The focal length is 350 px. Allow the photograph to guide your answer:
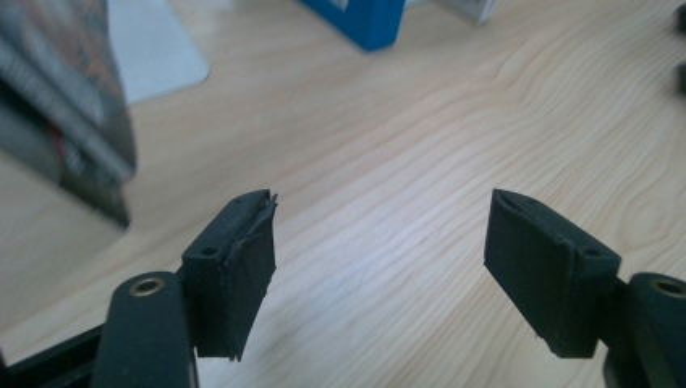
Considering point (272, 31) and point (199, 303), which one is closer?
point (199, 303)

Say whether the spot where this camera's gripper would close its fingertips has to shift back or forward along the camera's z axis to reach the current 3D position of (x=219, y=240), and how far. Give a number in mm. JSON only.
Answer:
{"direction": "back", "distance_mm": 40}

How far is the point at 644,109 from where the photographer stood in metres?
0.238

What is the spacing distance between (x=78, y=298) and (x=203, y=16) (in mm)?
193

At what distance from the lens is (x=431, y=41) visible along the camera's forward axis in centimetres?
25.2

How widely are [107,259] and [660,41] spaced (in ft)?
1.380

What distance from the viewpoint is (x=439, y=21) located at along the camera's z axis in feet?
0.881

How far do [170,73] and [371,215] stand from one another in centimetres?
14.5

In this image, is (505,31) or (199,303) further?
(505,31)

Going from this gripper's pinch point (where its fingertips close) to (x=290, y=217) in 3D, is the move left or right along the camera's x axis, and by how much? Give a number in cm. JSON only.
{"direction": "left", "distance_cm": 3.5}

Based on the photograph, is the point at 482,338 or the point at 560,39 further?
the point at 560,39

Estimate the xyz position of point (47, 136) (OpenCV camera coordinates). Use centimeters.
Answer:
(-10.1, -1.9, 11.9)

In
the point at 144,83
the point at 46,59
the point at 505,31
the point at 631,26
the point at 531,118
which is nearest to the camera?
the point at 46,59

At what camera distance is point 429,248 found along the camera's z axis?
0.526 ft

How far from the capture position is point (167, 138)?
178 mm

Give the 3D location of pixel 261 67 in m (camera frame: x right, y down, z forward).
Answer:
(-0.050, -0.078, 0.216)

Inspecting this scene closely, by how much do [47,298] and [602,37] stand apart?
39.6 cm

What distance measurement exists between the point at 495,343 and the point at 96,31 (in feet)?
0.838

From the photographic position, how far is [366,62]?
231 mm

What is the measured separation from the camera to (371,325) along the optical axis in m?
0.139

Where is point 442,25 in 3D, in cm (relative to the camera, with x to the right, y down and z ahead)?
(7.6, -12.9, 26.7)

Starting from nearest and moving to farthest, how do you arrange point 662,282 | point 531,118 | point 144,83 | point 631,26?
point 662,282 < point 144,83 < point 531,118 < point 631,26

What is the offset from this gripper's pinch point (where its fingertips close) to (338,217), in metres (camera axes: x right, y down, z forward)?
(-0.012, 0.005, 0.052)

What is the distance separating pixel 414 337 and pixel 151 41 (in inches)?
8.92

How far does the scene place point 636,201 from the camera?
0.191 meters

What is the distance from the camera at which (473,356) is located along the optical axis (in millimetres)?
136

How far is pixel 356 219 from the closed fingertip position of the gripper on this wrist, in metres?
0.053
